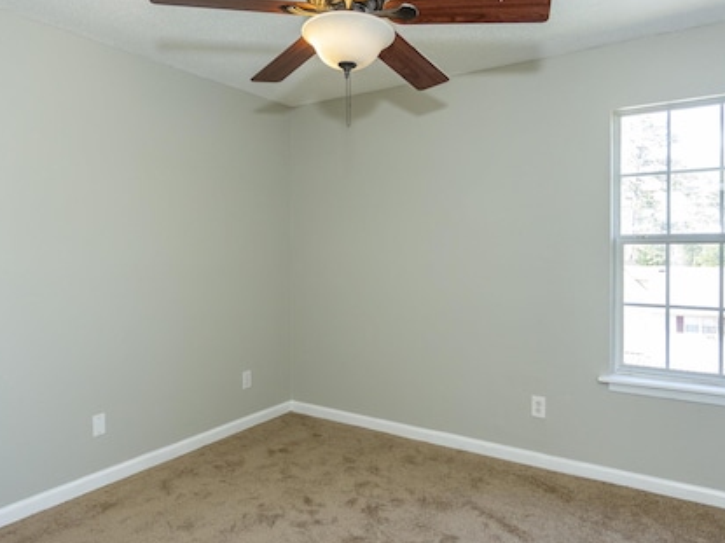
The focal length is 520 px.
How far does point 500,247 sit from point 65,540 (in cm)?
272

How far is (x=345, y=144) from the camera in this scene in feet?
12.5

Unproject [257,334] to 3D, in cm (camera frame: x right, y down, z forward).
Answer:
(-78, 46, 385)

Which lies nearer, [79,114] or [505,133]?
[79,114]

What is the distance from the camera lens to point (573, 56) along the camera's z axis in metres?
2.96

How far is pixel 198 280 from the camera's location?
3.39m

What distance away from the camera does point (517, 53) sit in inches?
117

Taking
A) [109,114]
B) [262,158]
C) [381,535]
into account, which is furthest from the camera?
[262,158]

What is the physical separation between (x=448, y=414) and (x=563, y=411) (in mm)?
733

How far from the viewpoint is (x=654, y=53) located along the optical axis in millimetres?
2743

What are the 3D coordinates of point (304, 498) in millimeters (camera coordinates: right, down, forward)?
(-303, 1179, 2724)

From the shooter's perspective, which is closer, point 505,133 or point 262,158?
point 505,133

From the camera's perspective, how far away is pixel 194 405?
11.1 feet

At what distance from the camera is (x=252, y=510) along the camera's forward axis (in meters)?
2.60

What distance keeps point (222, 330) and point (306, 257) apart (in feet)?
2.87

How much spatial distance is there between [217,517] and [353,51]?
2.20 m

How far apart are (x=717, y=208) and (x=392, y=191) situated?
6.14 ft

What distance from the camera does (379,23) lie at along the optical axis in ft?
5.24

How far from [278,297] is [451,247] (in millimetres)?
1433

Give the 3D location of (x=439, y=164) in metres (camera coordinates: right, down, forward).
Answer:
(0.50, -0.71, 3.42)

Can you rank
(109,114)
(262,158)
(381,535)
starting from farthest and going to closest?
(262,158)
(109,114)
(381,535)

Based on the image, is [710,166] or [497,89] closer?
[710,166]

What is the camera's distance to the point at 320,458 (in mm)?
3227
